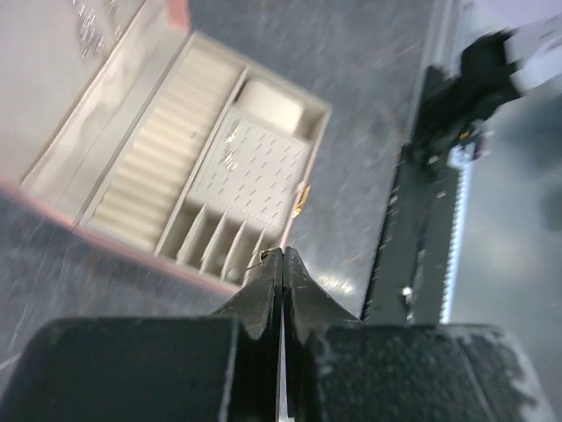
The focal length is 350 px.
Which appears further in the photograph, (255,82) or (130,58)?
(255,82)

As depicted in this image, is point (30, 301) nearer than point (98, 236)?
No

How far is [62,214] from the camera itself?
0.870ft

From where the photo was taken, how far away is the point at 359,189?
1.569 feet

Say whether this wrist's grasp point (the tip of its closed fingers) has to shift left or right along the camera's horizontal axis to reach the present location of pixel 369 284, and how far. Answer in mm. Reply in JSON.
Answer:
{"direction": "right", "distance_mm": 111}

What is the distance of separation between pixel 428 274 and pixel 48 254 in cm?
45.8

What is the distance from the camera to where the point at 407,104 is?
0.550m

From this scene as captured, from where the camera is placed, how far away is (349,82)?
519mm

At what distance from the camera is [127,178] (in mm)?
308

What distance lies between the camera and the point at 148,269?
35.8 centimetres

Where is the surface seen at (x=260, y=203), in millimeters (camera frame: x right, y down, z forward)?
(-25, -9, 336)

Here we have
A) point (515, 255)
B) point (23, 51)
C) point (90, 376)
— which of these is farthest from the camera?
point (515, 255)

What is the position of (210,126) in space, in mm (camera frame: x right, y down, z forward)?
(-77, -87, 347)

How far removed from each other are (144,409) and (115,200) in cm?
30.4

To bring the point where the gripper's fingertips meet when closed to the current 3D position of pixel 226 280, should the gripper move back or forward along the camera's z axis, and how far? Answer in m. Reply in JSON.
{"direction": "forward", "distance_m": 0.162}

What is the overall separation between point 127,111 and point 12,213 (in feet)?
0.502

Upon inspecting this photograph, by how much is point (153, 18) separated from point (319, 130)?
191 millimetres

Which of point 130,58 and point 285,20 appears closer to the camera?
point 130,58

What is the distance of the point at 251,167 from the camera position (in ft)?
1.128

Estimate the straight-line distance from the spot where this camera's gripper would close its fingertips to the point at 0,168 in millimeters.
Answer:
187

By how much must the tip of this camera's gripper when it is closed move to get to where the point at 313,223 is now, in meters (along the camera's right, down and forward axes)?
(0.037, -0.004, 0.290)

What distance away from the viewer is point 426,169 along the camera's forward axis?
20.65 inches

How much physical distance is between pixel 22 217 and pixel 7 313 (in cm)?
8.9

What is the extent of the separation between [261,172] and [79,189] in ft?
0.525

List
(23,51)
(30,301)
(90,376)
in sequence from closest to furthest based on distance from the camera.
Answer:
(90,376)
(23,51)
(30,301)

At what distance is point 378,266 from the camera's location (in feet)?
1.498

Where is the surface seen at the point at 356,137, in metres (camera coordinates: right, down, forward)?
(0.101, -0.108, 0.497)
